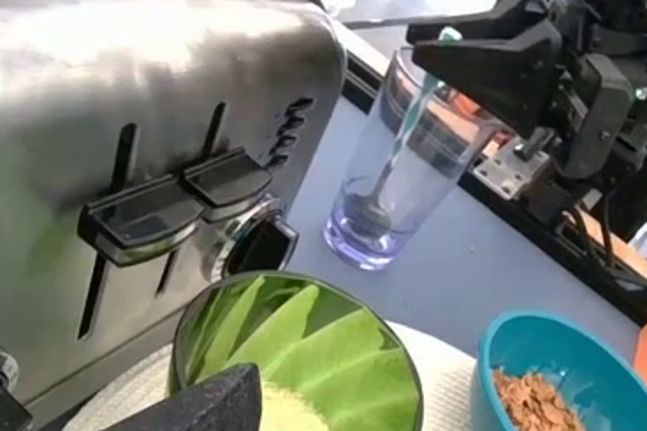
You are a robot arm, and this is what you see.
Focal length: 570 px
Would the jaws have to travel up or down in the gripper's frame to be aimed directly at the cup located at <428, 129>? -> up
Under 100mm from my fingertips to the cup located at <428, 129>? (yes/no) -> no
